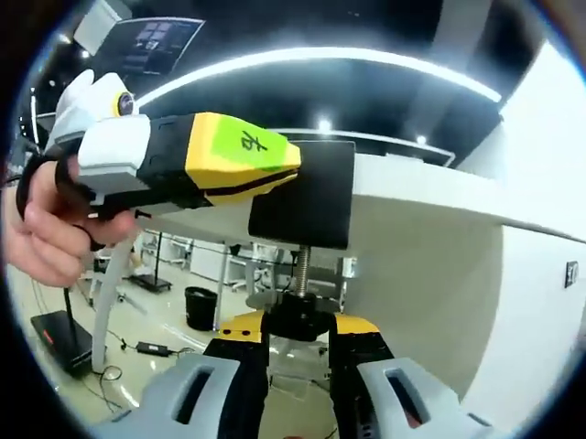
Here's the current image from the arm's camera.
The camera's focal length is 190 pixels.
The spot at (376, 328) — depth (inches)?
I'd estimate 3.1 inches.

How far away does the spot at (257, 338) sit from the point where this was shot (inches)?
About 2.9 inches.

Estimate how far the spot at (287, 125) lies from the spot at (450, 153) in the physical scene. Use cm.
My estimate is 330.3 centimeters.

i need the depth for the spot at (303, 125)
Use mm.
About 3149 millimeters.

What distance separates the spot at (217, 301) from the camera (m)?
It's 1.109 meters away.

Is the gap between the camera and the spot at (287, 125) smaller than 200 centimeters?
no

